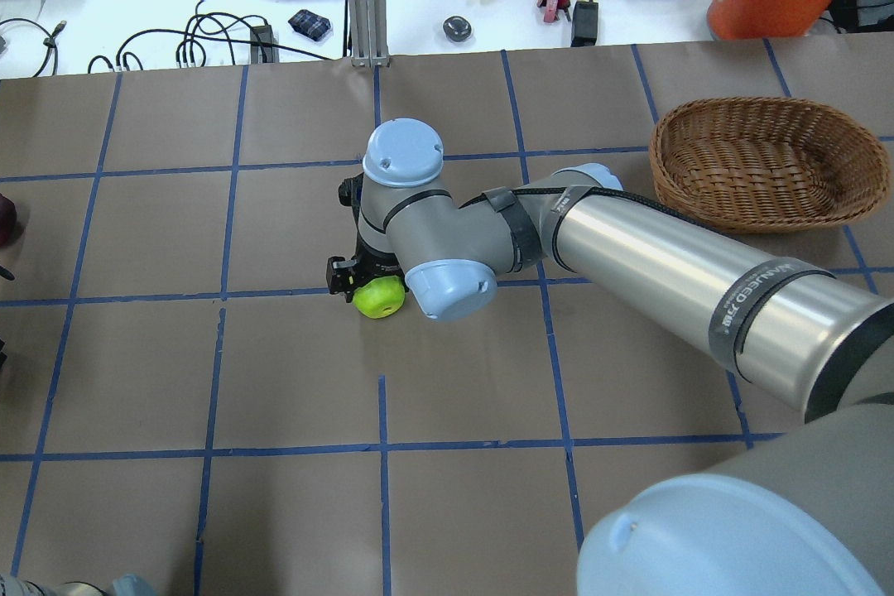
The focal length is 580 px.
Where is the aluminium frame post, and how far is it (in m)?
(367, 19), 0.973 m
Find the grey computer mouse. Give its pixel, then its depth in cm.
(457, 28), 119.5 cm
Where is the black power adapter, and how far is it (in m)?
(585, 14), 1.179 m
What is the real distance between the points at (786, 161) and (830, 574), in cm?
95.8
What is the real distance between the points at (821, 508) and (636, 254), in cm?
25.7
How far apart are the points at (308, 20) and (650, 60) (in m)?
0.67
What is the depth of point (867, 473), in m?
0.20
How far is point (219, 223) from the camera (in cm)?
94.6
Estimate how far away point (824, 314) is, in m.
0.30
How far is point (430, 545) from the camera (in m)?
0.73
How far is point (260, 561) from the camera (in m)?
0.74
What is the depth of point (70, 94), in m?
1.09
